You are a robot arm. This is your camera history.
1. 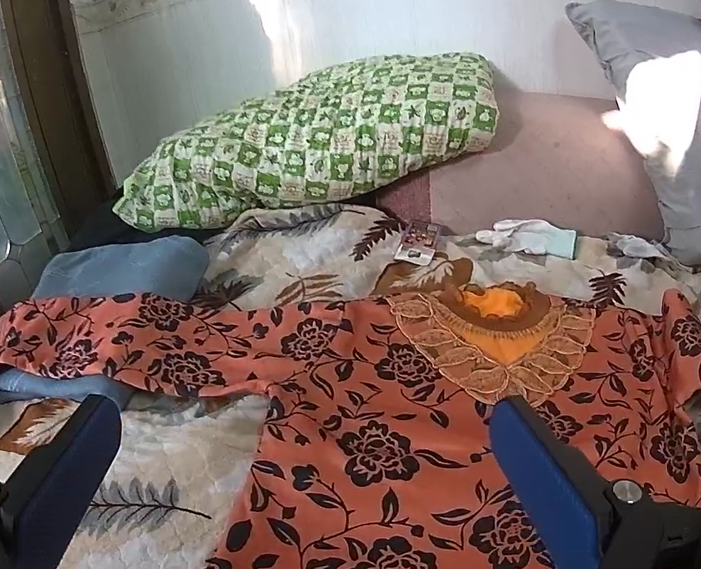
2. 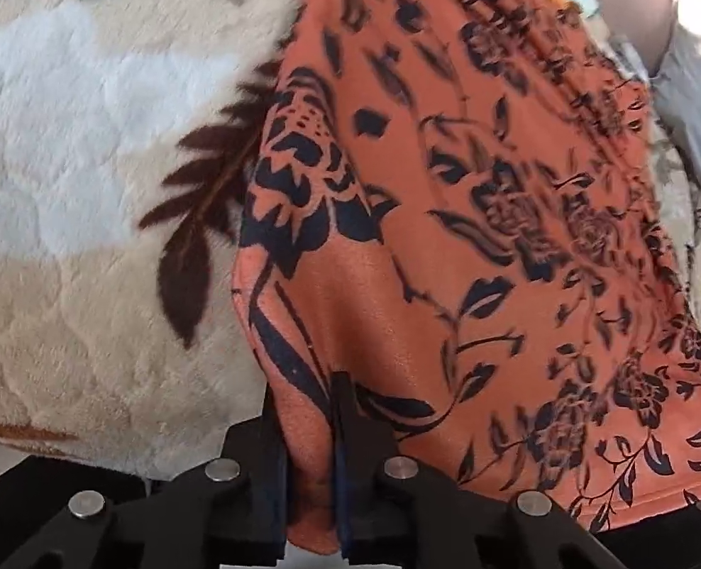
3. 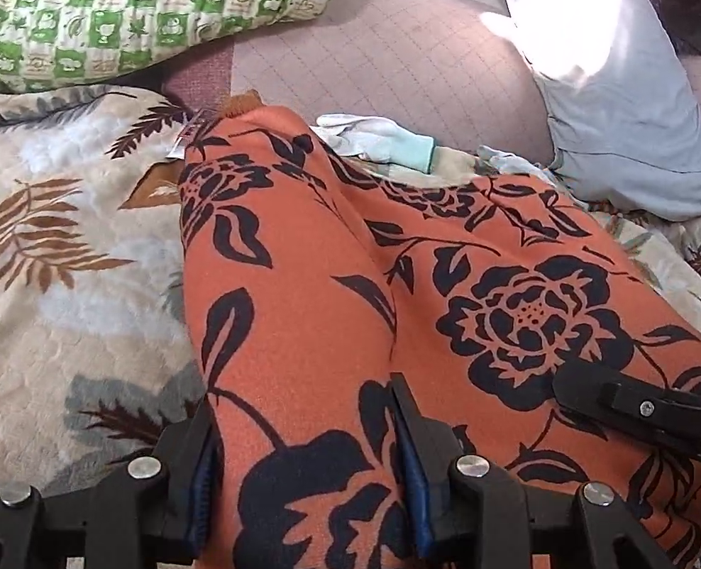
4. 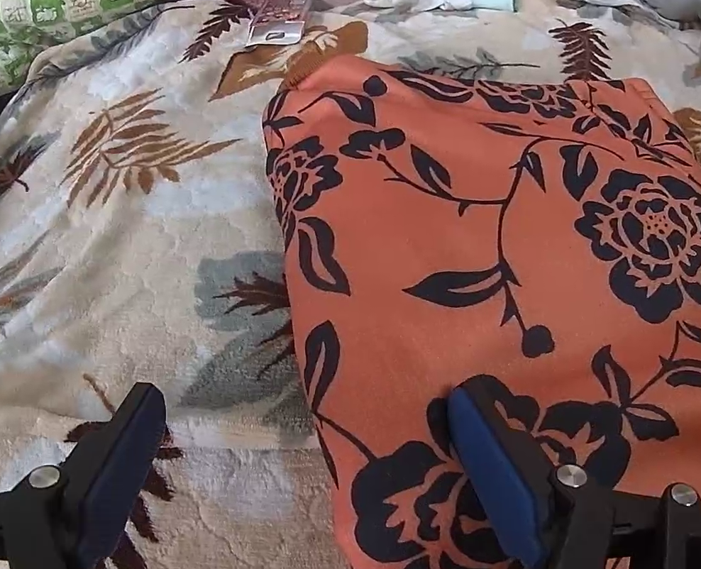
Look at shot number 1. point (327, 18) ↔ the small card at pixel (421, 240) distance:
59.5 cm
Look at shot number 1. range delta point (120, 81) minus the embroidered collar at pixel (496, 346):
57.6 cm
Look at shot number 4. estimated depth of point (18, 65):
34.9 cm
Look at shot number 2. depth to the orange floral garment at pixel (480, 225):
19.1 cm
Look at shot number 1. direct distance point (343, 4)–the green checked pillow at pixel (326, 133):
44.5 cm
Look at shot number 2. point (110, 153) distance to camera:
10.5 cm
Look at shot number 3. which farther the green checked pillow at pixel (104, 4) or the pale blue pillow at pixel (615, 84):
the pale blue pillow
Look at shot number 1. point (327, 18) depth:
88.2 cm
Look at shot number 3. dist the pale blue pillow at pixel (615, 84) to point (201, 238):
55.8 cm
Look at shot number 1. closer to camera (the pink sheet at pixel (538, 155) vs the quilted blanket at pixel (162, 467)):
the quilted blanket
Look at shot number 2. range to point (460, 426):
16.1 cm
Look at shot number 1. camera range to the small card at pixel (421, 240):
71.2 cm
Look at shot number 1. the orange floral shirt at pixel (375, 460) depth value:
37.4 cm
